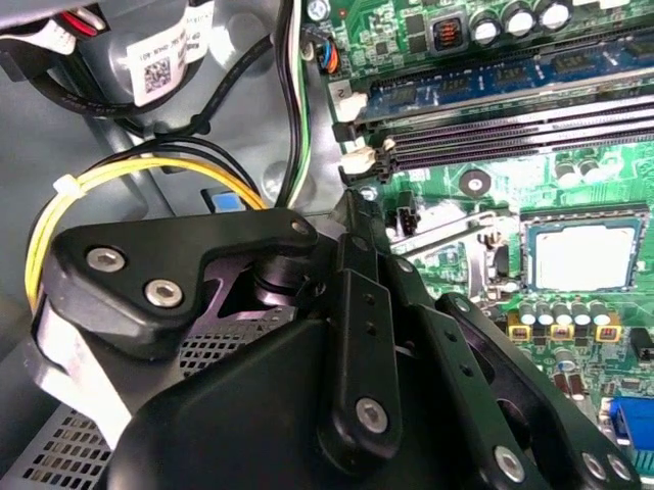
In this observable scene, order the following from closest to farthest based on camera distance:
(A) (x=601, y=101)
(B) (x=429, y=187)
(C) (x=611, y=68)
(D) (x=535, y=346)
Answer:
(C) (x=611, y=68), (A) (x=601, y=101), (B) (x=429, y=187), (D) (x=535, y=346)

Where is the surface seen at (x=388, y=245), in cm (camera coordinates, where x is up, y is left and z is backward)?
(-0.1, -2.1, -13.6)

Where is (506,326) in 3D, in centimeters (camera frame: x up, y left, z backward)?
(-4.1, -8.9, -20.0)

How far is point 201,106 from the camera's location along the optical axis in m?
0.178

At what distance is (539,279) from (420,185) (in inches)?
2.63

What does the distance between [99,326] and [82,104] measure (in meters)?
0.071

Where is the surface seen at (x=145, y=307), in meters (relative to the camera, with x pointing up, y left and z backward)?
(-0.011, 0.031, -0.068)

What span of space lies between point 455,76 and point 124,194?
0.516 feet

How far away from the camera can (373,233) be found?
0.438ft

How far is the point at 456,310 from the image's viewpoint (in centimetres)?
11.4

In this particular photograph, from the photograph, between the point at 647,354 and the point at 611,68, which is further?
the point at 647,354

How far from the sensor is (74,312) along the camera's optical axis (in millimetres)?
70

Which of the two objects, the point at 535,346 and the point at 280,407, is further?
the point at 535,346

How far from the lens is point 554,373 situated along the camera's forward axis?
0.218 meters

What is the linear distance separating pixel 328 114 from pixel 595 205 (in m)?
0.109

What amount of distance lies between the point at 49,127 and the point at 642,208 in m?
0.229

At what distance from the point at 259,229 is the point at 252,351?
0.039 metres

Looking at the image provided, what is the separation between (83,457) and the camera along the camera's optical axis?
0.124 meters

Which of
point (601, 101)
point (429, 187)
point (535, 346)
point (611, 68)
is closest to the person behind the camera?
point (611, 68)

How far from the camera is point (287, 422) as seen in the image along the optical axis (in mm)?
64

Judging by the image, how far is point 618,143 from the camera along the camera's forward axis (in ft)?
0.428

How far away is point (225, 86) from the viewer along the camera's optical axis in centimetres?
16.5

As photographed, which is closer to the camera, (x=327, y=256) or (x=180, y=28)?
(x=180, y=28)
